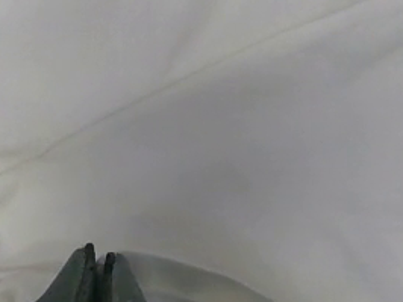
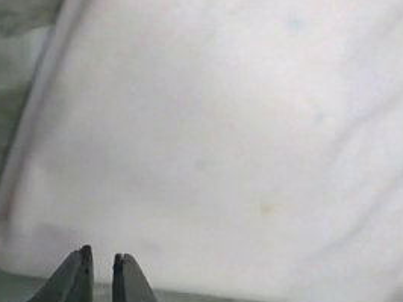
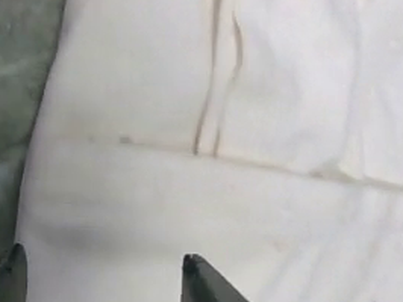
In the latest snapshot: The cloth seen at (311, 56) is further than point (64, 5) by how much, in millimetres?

61 millimeters.

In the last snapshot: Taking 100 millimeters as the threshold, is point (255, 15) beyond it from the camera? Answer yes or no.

Yes.

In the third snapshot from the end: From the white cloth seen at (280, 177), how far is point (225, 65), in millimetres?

47 millimeters.

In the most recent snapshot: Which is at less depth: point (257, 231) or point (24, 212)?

Point (24, 212).

